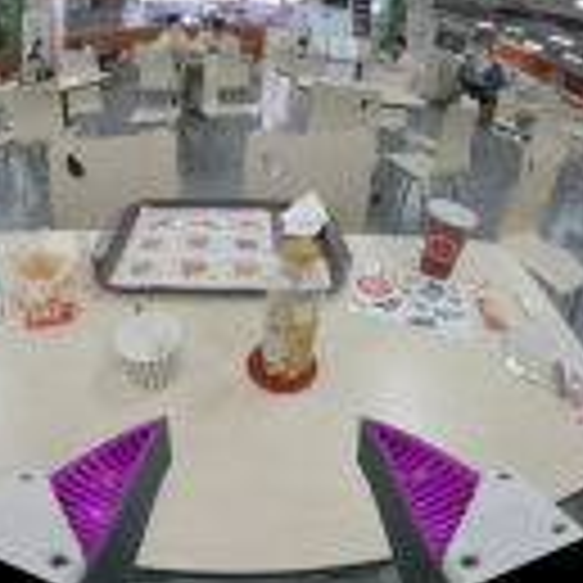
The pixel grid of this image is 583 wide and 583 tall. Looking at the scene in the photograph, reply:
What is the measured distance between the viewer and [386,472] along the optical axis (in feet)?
0.36

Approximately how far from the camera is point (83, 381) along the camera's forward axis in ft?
1.43

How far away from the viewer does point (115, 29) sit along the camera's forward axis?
200.65 inches

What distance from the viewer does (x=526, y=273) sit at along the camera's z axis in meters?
0.75

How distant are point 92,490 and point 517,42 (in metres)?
9.39

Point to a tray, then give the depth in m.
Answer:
(205, 246), 0.685 m

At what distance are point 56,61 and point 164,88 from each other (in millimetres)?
3800

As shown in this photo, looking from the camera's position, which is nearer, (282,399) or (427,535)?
(427,535)

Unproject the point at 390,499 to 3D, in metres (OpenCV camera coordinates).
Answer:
(0.030, 0.062, 0.103)

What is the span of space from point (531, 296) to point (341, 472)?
54.3 cm

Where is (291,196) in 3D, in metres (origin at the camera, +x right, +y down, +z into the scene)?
(0.001, -0.231, 0.944)

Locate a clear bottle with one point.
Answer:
[296, 300]

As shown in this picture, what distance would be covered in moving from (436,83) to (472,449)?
6849 mm

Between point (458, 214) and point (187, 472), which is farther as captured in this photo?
point (458, 214)

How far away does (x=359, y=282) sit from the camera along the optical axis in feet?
2.15

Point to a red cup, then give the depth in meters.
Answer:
(445, 246), 0.640 meters

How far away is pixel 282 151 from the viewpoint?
2.962 ft

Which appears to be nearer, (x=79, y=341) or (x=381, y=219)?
(x=79, y=341)

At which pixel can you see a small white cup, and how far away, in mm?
(151, 350), 449 mm

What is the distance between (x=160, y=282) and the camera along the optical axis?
1.950ft

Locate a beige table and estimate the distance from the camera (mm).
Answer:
(259, 445), 406 mm

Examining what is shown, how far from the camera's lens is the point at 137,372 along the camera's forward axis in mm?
423
